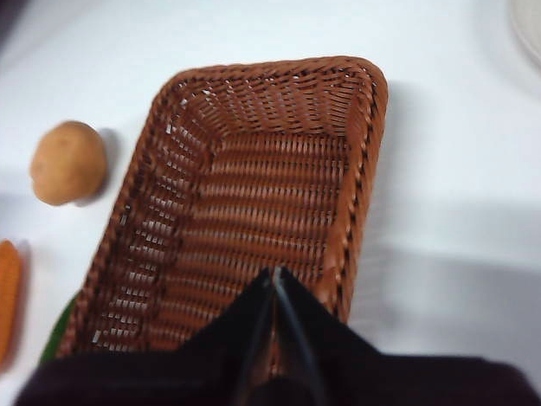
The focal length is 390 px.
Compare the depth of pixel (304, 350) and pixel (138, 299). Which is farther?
pixel (138, 299)
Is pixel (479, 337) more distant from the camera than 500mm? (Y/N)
N
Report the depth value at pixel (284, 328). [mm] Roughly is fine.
110
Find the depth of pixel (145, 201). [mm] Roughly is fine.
320
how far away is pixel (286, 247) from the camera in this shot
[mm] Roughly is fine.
297
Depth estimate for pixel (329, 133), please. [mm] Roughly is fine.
320
